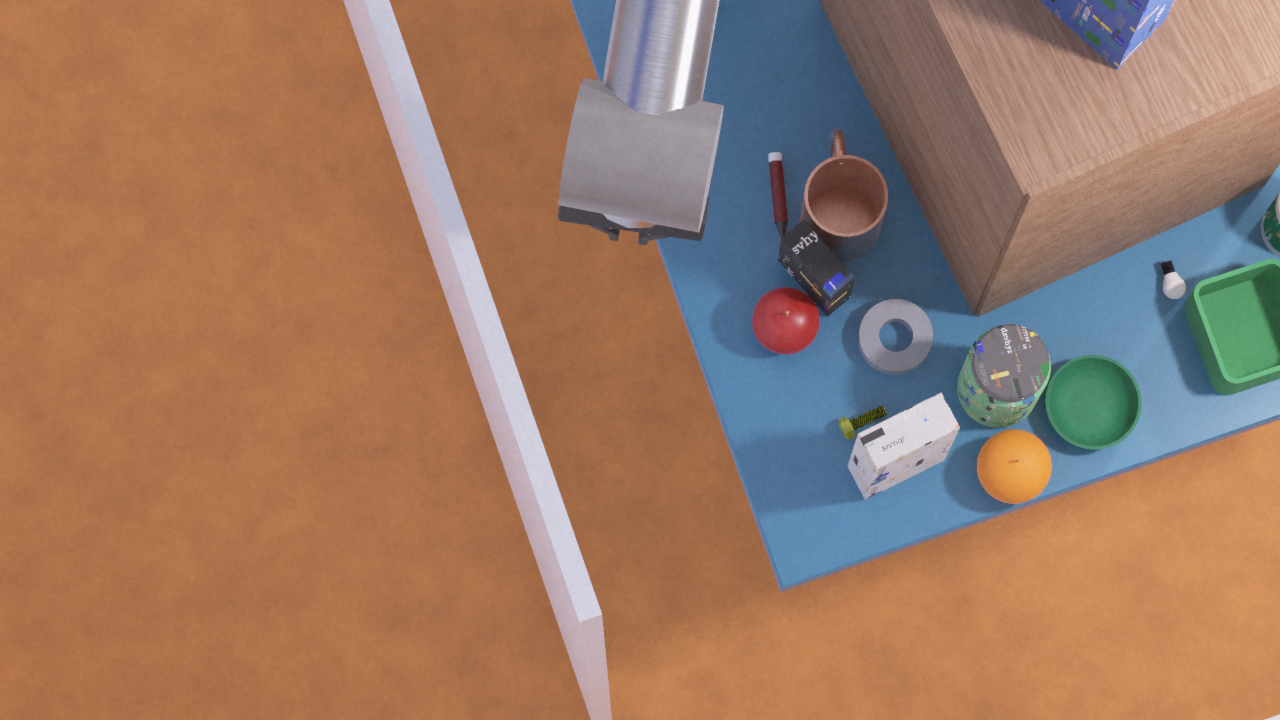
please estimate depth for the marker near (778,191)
Depth: 3.54 meters.
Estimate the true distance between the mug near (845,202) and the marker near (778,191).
Close to 0.06 meters.
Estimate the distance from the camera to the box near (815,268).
It's roughly 3.44 meters from the lens.
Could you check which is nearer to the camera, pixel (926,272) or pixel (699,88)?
Pixel (699,88) is nearer.
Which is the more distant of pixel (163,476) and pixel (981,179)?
Pixel (163,476) is further away.
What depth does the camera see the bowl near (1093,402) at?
Estimated at 3.51 meters.
